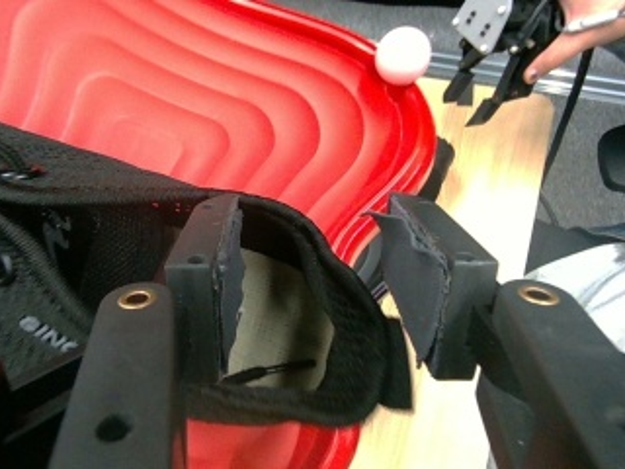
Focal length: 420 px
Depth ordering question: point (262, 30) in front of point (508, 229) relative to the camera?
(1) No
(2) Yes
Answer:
2
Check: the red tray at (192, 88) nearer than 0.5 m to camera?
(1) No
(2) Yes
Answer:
2
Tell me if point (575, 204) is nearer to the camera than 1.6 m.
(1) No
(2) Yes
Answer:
2
